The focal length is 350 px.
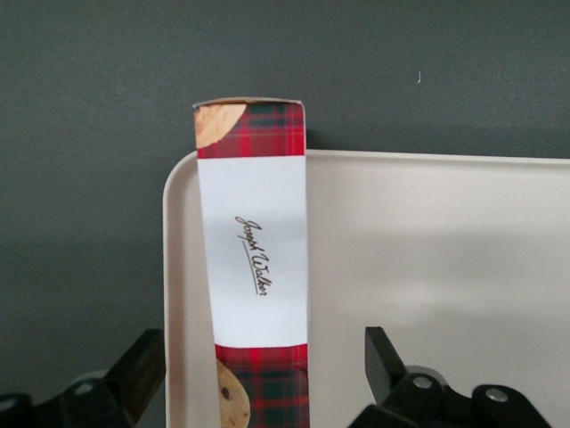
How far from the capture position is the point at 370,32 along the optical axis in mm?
209

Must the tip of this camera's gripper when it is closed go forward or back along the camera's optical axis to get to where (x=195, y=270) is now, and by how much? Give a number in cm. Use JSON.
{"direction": "forward", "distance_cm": 6.7}

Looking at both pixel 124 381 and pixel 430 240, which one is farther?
pixel 430 240

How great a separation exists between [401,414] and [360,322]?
0.477ft

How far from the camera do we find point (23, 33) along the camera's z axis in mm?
217

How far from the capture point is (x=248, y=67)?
0.702 ft

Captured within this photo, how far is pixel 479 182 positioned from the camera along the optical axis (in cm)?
21.6

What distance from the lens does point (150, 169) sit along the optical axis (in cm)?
22.6

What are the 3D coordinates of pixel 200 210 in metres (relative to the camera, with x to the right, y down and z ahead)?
(-0.056, -0.005, 0.224)

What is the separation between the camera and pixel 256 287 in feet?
0.406

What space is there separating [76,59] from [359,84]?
179 millimetres

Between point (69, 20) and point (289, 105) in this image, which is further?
point (69, 20)

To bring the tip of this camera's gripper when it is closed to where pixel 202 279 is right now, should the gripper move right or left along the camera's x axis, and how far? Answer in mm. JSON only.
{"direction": "left", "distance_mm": 45}

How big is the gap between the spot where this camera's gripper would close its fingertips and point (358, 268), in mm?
88

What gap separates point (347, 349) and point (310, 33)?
20.4 centimetres

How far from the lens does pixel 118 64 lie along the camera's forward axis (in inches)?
8.54

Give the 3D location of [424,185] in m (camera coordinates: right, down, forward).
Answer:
(0.086, -0.021, 0.218)

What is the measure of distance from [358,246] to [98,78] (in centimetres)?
19.8

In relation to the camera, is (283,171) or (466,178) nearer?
(283,171)

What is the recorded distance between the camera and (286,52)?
21.2 centimetres

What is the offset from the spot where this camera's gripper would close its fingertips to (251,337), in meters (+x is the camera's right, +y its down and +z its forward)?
(-0.001, -0.009, -0.038)

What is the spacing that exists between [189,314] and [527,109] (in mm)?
253

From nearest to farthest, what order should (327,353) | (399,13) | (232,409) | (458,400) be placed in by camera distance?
(458,400), (232,409), (399,13), (327,353)

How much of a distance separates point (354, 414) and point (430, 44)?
0.247 metres

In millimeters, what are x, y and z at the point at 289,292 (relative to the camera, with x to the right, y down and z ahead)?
(0, 26, 123)

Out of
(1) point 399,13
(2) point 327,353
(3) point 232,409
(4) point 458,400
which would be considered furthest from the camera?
(2) point 327,353

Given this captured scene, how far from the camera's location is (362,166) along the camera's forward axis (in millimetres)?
218
